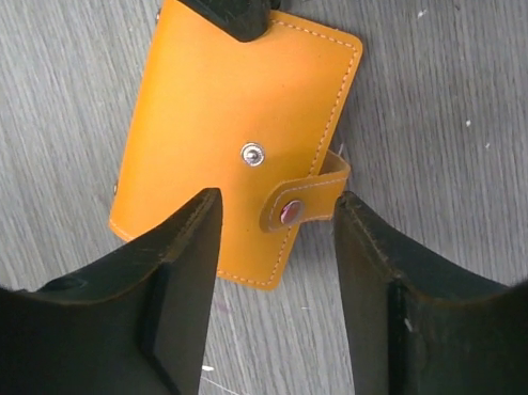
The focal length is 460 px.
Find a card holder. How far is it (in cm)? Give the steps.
Position in the image: (241, 101)
Endpoints: (134, 116), (348, 170)
Size in the image = √((348 - 134)² + (170 - 116)²) = 221 px
Actual size ≈ 8.3 cm
Depth = focal length · actual size / size in the image = 460 · 8.3 / 221 = 17.3 cm
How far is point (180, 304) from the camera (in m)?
0.086
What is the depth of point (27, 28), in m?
0.190
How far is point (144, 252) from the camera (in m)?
0.092
